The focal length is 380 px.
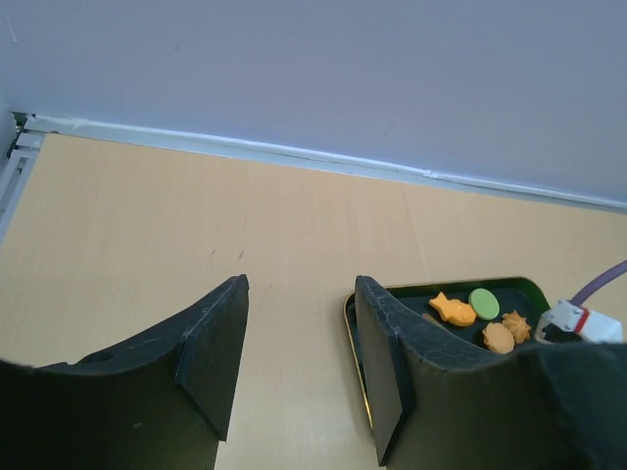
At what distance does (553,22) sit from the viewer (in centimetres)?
44.6

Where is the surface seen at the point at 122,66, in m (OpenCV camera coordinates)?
(-0.232, -0.210, 0.456)

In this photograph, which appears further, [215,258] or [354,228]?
[354,228]

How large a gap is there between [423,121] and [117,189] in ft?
1.41

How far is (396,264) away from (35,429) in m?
0.50

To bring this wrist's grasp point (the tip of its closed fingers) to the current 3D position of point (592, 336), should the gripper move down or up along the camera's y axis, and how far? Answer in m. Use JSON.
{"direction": "down", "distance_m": 0.051}

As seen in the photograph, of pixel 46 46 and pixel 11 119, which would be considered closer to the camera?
pixel 46 46

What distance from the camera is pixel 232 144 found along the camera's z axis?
557mm

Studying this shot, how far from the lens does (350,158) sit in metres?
0.61

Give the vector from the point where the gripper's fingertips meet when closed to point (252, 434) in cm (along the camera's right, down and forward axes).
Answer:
(-5.6, 17.2, 22.0)

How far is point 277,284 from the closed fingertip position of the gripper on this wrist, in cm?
31.6

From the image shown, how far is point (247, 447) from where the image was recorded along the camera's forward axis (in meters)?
0.36

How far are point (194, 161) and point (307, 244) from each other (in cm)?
19.4

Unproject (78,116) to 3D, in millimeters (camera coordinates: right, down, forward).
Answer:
(-319, -167, 509)

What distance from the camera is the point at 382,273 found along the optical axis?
0.51 meters

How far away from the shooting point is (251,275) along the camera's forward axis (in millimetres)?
458

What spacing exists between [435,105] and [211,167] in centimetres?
32.6

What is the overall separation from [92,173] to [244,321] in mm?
428

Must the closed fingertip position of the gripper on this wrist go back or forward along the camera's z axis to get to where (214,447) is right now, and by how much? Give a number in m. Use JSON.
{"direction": "back", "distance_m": 0.050}

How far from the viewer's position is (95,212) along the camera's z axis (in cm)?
44.5

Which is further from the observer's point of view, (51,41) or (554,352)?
(51,41)

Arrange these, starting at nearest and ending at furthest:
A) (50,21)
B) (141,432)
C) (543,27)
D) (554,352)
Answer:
1. (554,352)
2. (141,432)
3. (50,21)
4. (543,27)

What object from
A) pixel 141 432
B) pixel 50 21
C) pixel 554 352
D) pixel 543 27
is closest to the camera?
pixel 554 352

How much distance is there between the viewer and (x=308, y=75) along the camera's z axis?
1.595 feet

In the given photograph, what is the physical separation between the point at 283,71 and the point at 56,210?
1.032 feet

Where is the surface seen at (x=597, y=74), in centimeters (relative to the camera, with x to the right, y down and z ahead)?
(38.1, -22.4, 51.4)

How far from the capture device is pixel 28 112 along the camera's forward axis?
1.642ft
